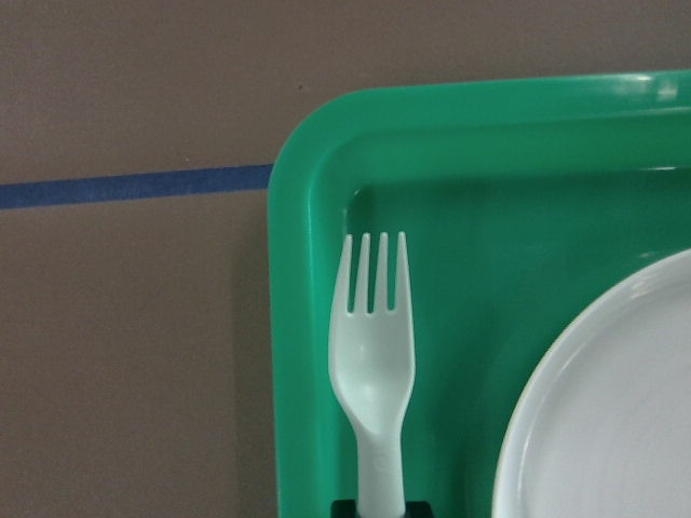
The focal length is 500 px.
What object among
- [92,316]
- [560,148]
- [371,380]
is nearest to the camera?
[371,380]

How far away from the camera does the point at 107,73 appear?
203 millimetres

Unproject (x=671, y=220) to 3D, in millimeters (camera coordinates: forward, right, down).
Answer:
(185, 121, -15)

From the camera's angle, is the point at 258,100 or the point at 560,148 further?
the point at 258,100

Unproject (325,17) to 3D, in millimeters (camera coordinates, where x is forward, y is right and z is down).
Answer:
(201, -8, -98)

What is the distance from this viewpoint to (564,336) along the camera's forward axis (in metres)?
0.173

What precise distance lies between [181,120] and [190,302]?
73 mm

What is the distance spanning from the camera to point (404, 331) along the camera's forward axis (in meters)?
0.157

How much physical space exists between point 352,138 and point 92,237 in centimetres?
11.3

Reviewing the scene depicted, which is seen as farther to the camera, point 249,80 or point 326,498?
point 249,80

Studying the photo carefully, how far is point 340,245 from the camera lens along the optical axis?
0.182m

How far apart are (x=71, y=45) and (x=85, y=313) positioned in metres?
0.110

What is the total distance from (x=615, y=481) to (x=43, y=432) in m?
0.213

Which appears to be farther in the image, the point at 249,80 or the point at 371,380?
the point at 249,80

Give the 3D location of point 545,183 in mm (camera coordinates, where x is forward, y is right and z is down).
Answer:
(187, 75, -29)

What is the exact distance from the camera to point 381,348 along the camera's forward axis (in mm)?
154

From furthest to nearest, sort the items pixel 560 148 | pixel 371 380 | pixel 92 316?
pixel 92 316 → pixel 560 148 → pixel 371 380

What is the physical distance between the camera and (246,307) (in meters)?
0.194

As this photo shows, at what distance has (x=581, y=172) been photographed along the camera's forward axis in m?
0.186

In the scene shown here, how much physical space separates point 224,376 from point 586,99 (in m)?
0.160

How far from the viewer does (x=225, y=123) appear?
20.0cm

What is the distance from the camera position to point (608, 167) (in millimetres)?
185

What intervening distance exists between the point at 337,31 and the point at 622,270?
0.143 m
